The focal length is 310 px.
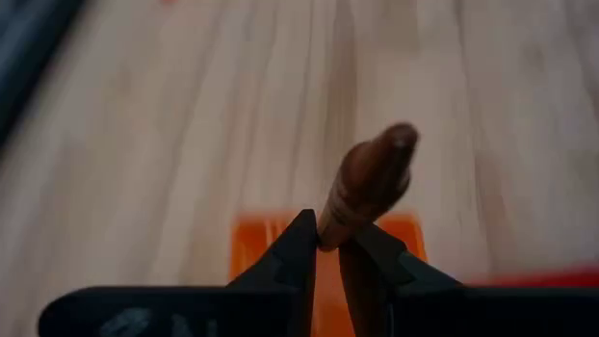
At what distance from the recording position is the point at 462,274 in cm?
23.5

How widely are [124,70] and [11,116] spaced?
0.092 metres

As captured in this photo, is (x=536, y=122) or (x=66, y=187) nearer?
(x=66, y=187)

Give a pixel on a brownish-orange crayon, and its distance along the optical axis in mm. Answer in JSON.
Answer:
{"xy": [372, 180], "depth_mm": 55}

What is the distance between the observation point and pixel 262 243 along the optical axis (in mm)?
191

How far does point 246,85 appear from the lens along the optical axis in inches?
11.44

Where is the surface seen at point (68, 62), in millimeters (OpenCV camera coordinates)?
(-210, -97, 285)

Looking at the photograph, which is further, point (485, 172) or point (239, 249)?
point (485, 172)

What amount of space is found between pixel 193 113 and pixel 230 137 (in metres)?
0.041

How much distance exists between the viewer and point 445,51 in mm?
330

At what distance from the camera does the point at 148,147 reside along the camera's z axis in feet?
0.845

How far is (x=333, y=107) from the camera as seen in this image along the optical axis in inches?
11.38

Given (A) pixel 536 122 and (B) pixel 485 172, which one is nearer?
(B) pixel 485 172

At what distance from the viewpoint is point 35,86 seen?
26.7 centimetres

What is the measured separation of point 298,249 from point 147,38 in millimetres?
311

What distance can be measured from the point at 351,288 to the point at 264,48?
0.906ft

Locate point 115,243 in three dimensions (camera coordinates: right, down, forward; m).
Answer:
(-0.133, 0.054, 0.225)

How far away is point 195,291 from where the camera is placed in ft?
0.113
